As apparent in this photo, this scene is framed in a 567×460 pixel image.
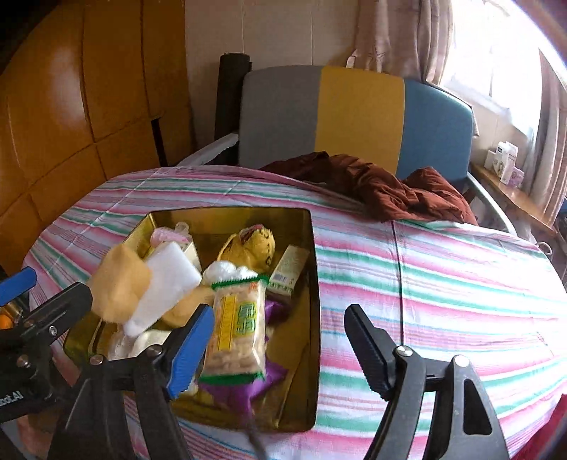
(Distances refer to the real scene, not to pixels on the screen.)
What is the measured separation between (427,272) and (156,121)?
136.5 centimetres

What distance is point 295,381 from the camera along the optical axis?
7.40 inches

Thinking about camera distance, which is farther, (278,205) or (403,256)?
(278,205)

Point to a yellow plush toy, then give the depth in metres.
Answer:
(255, 244), 0.261 metres

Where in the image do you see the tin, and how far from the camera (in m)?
[315, 283], 0.215 m

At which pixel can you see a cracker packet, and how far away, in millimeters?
(237,329), 169 millimeters

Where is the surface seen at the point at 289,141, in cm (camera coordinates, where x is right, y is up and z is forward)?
(5.1, 48.3, 91.6)

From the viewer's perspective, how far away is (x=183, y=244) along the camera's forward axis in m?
0.27

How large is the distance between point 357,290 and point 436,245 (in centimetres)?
21.8

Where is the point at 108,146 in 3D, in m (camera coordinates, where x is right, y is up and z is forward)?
(-0.800, 0.475, 0.708)

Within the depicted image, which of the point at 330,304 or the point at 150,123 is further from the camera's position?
the point at 150,123

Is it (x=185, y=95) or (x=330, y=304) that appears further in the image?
(x=185, y=95)

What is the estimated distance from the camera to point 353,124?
784 mm

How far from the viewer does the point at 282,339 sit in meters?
0.22

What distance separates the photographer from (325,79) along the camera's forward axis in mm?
734

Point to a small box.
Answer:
(289, 271)

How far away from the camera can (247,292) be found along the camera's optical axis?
0.666 ft

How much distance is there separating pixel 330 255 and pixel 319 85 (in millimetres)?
852

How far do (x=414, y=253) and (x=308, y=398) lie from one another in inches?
11.21

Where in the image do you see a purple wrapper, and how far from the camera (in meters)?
[248, 386], 0.145 meters

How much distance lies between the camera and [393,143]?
0.76 m

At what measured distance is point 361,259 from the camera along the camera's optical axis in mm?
309
